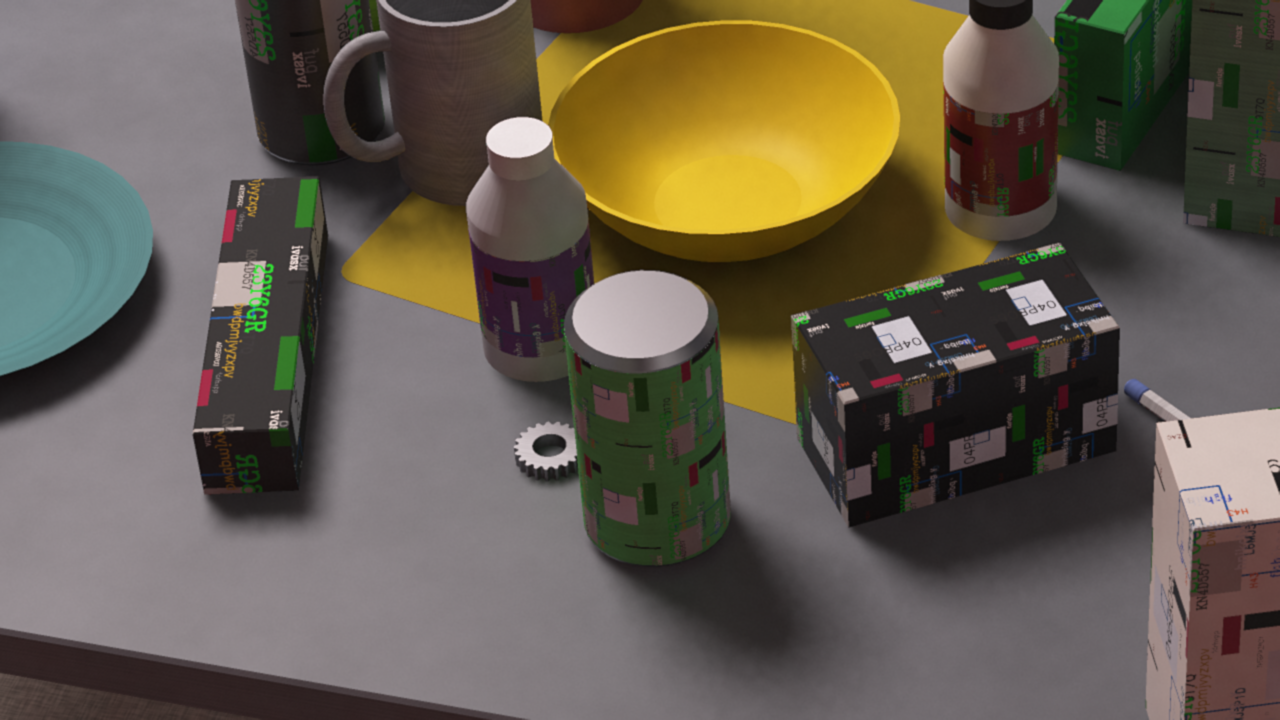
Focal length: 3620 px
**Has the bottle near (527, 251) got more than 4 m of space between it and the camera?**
No

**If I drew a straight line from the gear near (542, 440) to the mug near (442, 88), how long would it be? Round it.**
Around 0.2 m

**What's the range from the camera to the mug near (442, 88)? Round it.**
Around 1.8 m

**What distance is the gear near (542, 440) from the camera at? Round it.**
Around 1.7 m

